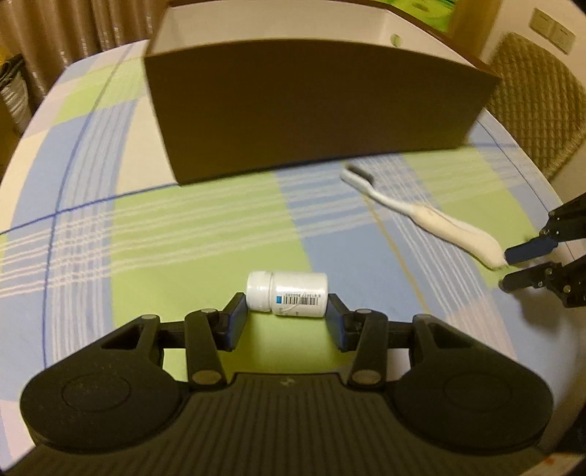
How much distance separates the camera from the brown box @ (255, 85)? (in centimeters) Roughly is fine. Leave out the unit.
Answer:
15
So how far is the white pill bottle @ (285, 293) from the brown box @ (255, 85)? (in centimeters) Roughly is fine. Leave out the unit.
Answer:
13
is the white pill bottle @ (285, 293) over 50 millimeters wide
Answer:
no
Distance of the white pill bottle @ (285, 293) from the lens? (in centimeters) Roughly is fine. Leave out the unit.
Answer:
14
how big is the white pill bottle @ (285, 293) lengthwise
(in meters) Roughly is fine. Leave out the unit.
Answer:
0.04
